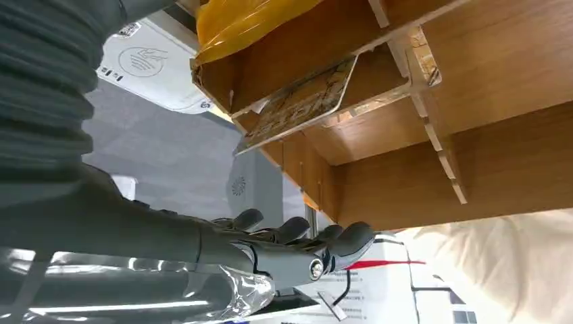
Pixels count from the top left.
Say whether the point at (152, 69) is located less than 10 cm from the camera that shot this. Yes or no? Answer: no
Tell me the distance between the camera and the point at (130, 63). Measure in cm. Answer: I'd estimate 21.1 cm.
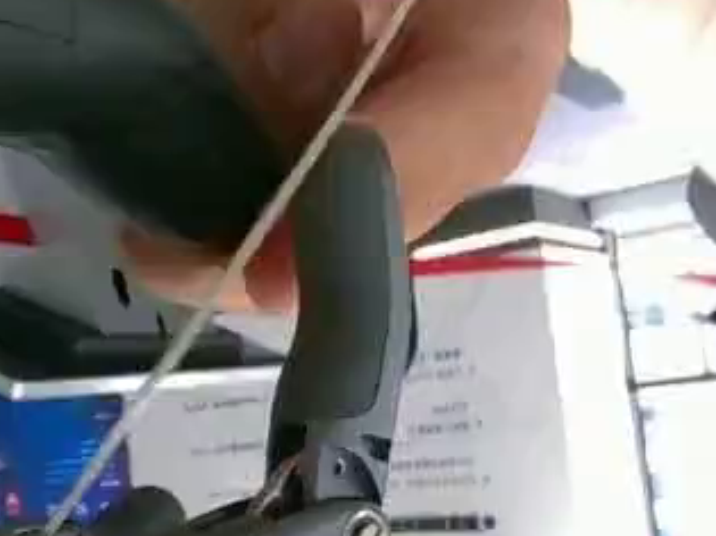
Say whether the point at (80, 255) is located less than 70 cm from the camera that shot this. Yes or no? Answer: no
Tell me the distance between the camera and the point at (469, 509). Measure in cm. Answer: I'd estimate 564.6 cm.
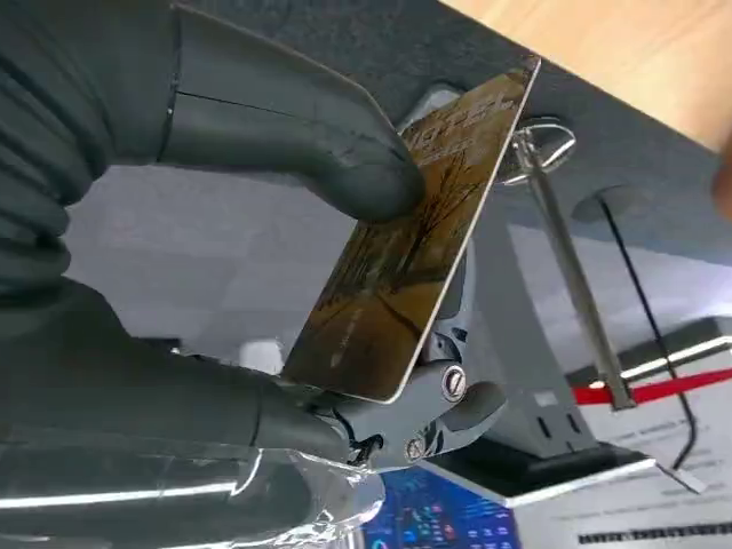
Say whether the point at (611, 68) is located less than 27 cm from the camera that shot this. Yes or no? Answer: no
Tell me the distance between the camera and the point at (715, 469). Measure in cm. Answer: I'd estimate 440.2 cm.
